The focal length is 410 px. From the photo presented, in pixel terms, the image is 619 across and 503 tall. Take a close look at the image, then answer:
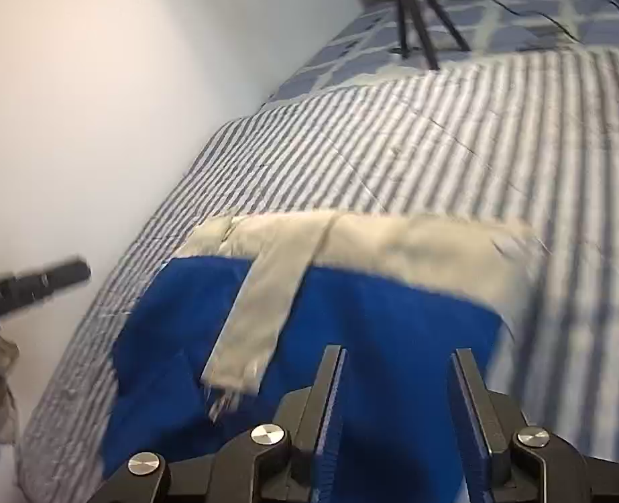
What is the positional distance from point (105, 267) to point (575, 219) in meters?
0.647

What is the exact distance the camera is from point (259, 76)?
0.855 meters

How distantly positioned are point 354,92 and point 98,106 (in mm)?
424

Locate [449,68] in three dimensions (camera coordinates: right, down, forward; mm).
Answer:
(188, -260, 513)

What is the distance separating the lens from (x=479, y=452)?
0.068 meters

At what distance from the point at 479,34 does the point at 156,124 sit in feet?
1.903

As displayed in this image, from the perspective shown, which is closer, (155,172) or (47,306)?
(47,306)

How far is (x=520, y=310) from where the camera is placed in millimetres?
231

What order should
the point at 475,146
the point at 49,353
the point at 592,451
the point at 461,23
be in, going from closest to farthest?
the point at 592,451, the point at 475,146, the point at 49,353, the point at 461,23

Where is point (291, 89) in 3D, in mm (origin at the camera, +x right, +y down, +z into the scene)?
(-47, -331, 803)

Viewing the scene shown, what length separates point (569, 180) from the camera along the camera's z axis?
10.93 inches

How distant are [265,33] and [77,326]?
720 millimetres

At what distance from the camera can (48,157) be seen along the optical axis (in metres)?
0.536

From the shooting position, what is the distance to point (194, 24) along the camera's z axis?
2.332 ft

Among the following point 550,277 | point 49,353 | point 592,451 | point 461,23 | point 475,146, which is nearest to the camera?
point 592,451

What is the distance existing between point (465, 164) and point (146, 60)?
0.596 m

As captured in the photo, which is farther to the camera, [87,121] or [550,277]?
[87,121]

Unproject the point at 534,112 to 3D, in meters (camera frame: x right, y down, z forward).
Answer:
(0.224, -0.145, 0.356)

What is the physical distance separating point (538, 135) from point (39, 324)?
0.697 meters

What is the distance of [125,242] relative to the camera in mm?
648

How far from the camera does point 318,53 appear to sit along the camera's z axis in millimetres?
948

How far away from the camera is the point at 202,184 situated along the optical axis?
63.0 cm

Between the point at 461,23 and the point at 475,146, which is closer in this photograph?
the point at 475,146
